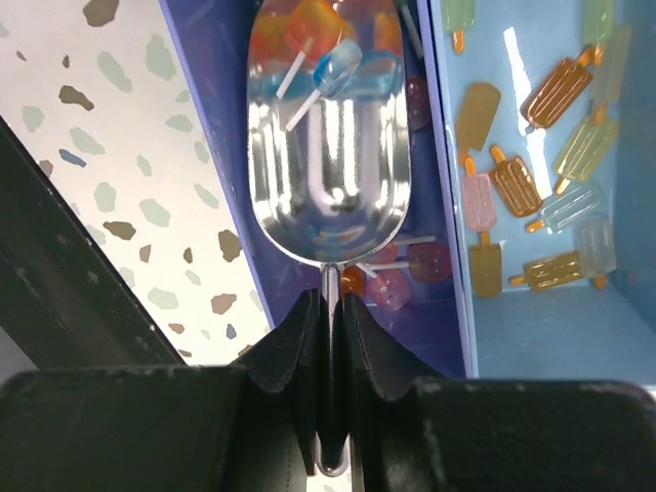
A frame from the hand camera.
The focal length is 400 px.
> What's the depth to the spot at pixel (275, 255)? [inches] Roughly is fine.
6 inches.
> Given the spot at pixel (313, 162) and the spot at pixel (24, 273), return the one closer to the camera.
The spot at pixel (313, 162).
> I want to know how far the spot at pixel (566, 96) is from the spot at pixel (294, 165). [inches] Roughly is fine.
5 inches.
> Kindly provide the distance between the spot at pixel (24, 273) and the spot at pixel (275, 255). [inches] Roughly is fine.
8 inches.
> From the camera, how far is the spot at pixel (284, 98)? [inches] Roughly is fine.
6 inches.
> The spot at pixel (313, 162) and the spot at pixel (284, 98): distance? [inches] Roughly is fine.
1 inch.
